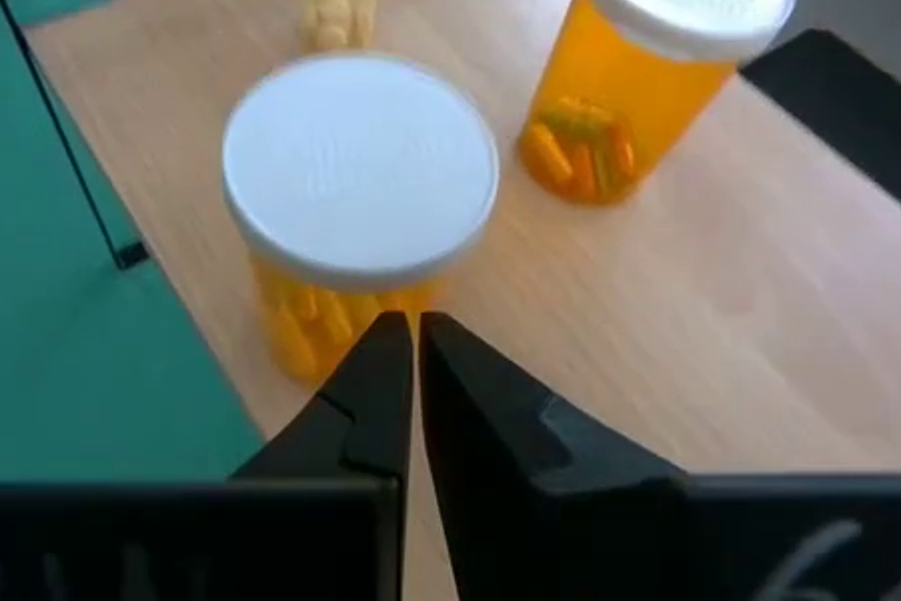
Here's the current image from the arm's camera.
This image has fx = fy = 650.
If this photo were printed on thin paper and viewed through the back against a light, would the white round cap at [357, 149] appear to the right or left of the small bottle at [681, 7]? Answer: right
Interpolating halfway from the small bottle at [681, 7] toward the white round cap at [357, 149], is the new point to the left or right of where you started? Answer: left
